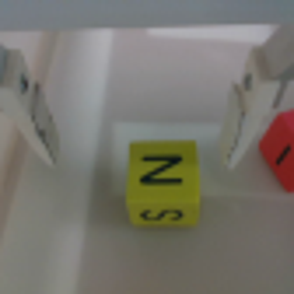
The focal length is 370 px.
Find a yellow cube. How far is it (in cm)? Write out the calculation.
Position in the image: (162, 187)
Opposite edges: (127, 183), (197, 183)
Size in the image = 197 − 127 = 70 px
Physical size ≈ 3.4 cm
Distance = focal length × physical size / size in the image = 370 × 3.4 / 70 = 18.0 cm
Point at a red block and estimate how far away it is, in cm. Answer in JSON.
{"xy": [281, 148], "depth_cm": 20.0}
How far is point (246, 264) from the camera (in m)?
0.190
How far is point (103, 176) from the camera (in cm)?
21.6
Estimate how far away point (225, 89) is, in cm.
25.2
